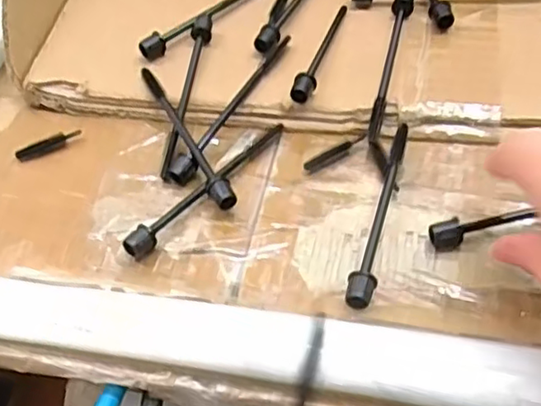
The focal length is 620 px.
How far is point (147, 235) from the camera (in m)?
0.274
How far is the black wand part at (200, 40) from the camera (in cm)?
30.9
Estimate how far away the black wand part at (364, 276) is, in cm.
25.9
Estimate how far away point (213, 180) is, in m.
0.290
